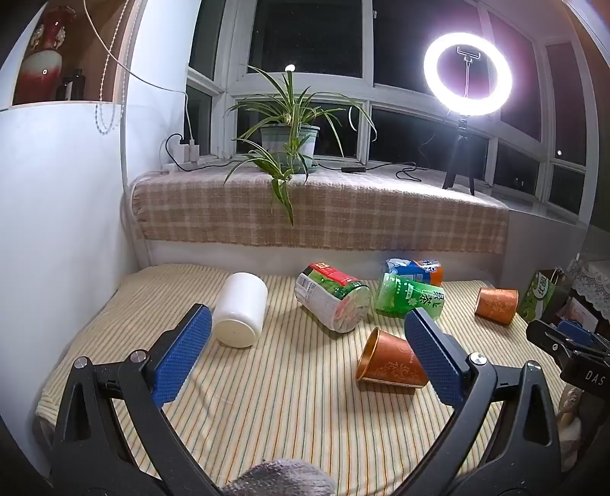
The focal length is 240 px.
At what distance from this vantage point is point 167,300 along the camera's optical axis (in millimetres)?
371

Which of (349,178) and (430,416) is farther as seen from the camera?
(349,178)

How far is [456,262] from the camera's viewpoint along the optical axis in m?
0.498

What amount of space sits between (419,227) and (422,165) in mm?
914

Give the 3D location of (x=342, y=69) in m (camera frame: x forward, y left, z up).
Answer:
(0.961, -0.189, 0.883)

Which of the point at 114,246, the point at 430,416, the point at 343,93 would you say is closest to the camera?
the point at 430,416

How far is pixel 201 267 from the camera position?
0.493 meters

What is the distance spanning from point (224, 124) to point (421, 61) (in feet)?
3.729

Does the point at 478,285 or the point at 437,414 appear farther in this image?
the point at 478,285

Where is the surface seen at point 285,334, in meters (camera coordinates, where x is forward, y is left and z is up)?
(0.335, 0.030, -0.141)

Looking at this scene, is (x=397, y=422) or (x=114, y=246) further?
(x=114, y=246)

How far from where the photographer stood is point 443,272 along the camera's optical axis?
1.664ft

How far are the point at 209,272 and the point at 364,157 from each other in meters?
0.975

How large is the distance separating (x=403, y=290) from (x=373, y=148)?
98.8 cm

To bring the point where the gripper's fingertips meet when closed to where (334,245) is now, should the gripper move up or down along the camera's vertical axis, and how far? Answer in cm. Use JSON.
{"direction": "up", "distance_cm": 2.7}

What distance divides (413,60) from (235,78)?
964 millimetres

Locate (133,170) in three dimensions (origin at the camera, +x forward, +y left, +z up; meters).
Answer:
(0.439, 0.419, 0.172)

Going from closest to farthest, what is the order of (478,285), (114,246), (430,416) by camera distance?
1. (430,416)
2. (114,246)
3. (478,285)

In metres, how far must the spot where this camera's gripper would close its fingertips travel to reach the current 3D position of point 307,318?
0.258

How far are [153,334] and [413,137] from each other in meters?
1.371

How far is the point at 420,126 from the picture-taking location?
1078 mm

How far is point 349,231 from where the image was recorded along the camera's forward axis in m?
0.464

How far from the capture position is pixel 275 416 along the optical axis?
207 mm

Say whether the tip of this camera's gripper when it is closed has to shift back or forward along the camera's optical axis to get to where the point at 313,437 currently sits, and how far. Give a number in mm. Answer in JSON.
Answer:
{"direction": "forward", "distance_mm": 54}

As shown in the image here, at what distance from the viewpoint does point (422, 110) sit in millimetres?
1007

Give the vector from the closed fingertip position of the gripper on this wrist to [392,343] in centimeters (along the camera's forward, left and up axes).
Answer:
(10.7, -10.0, -8.2)

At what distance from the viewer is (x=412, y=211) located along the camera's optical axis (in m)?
0.448
